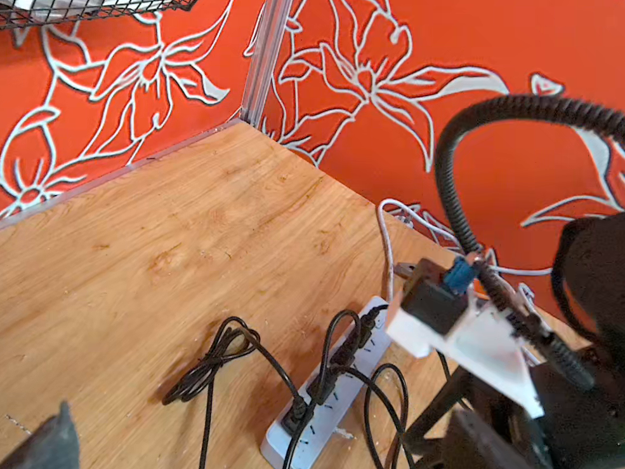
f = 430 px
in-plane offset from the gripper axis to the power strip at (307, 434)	right: 4.5 cm, then down: 27.1 cm
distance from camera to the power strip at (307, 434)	38.8 cm
